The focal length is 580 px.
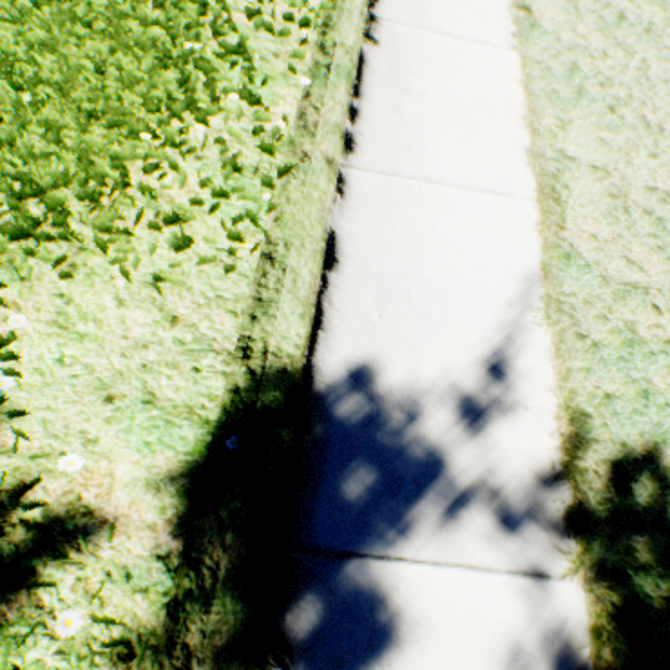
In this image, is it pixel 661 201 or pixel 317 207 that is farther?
pixel 661 201

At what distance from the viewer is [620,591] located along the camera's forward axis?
6.75ft

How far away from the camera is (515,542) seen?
216 centimetres

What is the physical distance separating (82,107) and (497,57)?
2.90m

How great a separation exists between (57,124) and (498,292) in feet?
8.35

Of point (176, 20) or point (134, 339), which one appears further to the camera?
point (176, 20)

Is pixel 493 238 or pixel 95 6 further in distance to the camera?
pixel 95 6

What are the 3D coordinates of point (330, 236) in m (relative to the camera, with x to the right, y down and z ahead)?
(-0.01, -0.50, 3.10)

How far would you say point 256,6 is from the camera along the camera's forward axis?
4625 millimetres

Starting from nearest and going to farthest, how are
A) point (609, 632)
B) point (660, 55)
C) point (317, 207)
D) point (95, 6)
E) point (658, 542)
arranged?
point (609, 632), point (658, 542), point (317, 207), point (95, 6), point (660, 55)

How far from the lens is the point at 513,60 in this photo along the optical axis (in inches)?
175

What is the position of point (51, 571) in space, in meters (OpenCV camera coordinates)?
(-0.97, 0.83, 2.10)

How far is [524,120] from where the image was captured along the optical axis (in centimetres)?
397

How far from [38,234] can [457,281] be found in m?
2.02

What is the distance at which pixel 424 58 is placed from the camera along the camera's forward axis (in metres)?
4.29

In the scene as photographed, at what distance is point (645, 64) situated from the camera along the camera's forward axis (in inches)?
184

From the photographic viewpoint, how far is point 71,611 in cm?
198

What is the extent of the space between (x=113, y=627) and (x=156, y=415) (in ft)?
2.68

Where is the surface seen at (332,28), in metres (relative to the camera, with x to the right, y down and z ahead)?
(0.01, -2.21, 4.44)

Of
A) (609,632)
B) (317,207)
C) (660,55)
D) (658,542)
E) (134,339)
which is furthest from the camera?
(660,55)

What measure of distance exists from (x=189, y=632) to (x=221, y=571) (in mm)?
212

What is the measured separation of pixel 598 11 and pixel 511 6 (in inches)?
34.5

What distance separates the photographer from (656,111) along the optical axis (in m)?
4.25
